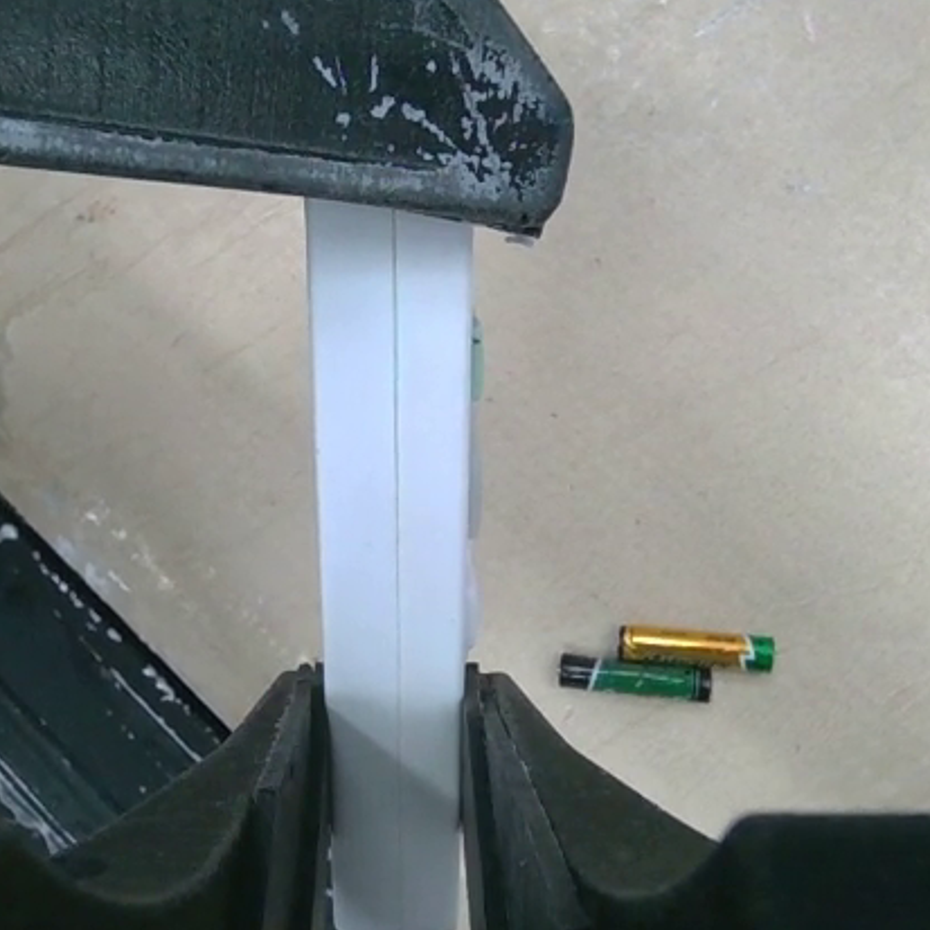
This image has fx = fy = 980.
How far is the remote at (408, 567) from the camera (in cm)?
11.7
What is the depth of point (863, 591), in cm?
27.6
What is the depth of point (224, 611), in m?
0.315
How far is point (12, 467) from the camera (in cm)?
33.3
